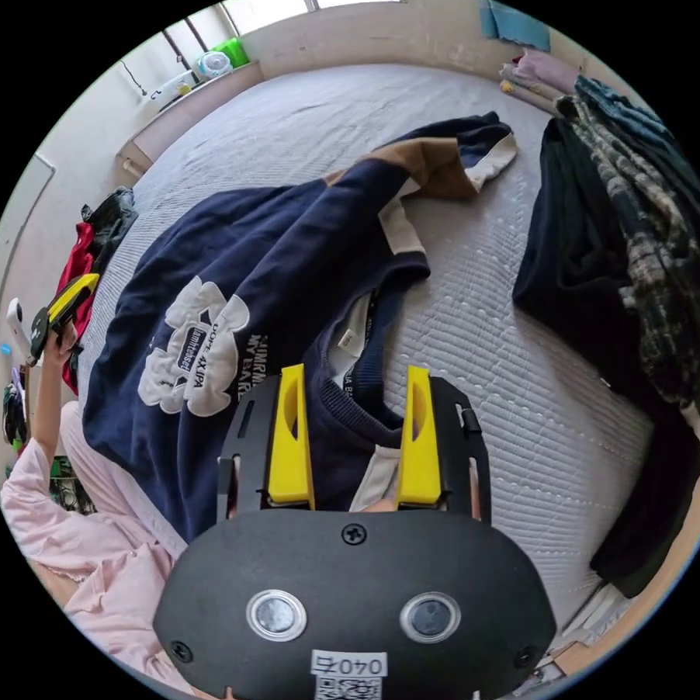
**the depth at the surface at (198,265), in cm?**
22 cm

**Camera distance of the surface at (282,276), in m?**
0.16 m

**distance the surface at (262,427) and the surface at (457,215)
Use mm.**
244 mm

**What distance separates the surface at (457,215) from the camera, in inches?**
7 in

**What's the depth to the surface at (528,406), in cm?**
13 cm

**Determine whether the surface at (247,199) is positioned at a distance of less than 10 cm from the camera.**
no

